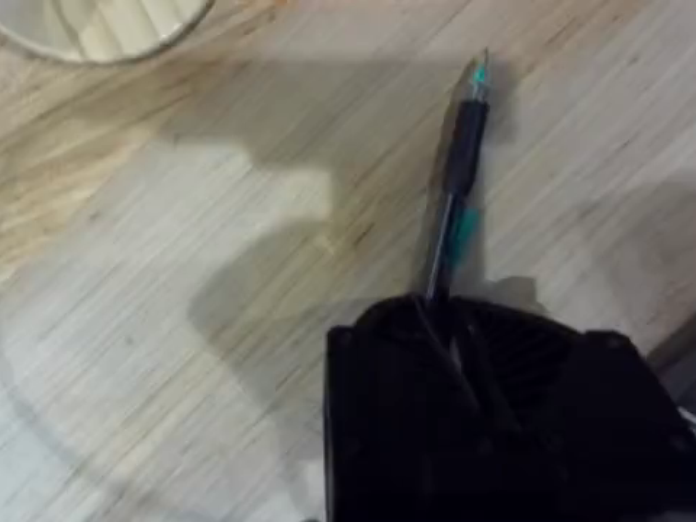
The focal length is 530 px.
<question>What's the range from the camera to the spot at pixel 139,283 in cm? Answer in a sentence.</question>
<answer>It's 20.2 centimeters away.</answer>
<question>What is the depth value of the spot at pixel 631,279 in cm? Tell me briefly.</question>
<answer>Around 21.8 centimeters.</answer>
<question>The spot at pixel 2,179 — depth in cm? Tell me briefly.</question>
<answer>Around 19.3 centimeters.</answer>
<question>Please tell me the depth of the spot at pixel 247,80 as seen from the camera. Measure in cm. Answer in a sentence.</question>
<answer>The depth is 19.6 centimeters.</answer>
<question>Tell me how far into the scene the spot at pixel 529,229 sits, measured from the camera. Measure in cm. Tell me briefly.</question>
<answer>21.2 centimeters.</answer>
